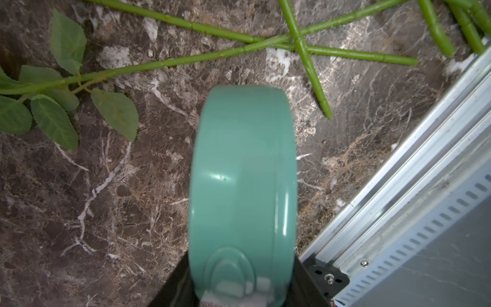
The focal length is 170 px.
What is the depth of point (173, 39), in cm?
14.6
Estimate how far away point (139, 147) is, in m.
0.184
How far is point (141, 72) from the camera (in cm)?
15.6
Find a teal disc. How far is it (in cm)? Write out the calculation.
Pixel: (243, 173)
Edges: (189, 195), (297, 197)
Span in pixels = √((297 − 189)² + (197 − 195)²) = 108 px
True span ≈ 3.7 cm
Depth = focal length × true span ÷ span in pixels = 170 × 3.7 ÷ 108 = 5.8 cm
